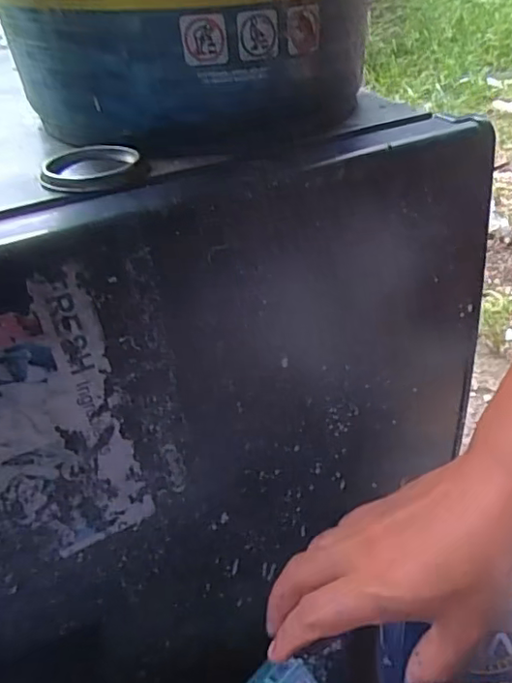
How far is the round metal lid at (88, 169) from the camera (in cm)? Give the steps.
Endpoints: (39, 174), (148, 166)
Physical size ~ 6.9 cm
Size in pixels = sqrt((148 - 39)**2 + (174 - 166)**2) = 109 px
Focal length ~ 590 px
Distance = focal length * physical size / size in pixels = 590 * 6.9 / 109 = 37.3 cm
